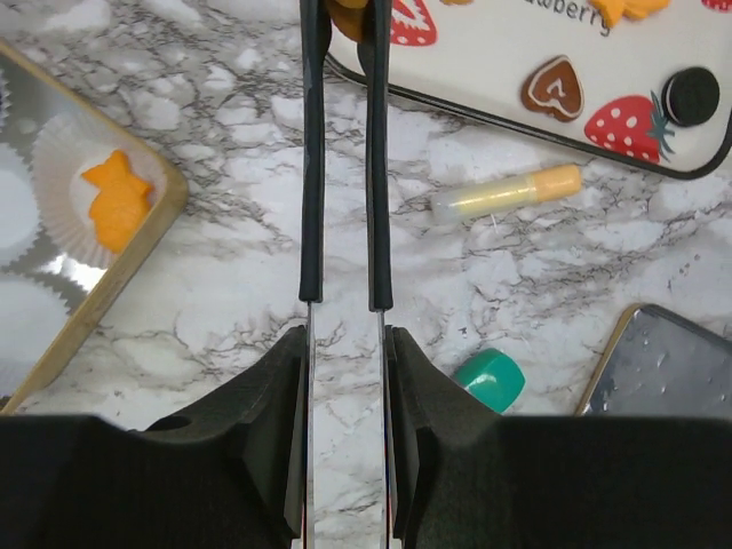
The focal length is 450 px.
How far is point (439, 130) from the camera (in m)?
0.333
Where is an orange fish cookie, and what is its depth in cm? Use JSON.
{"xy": [120, 206], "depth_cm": 27.4}
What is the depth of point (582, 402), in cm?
38.0
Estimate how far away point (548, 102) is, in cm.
33.3
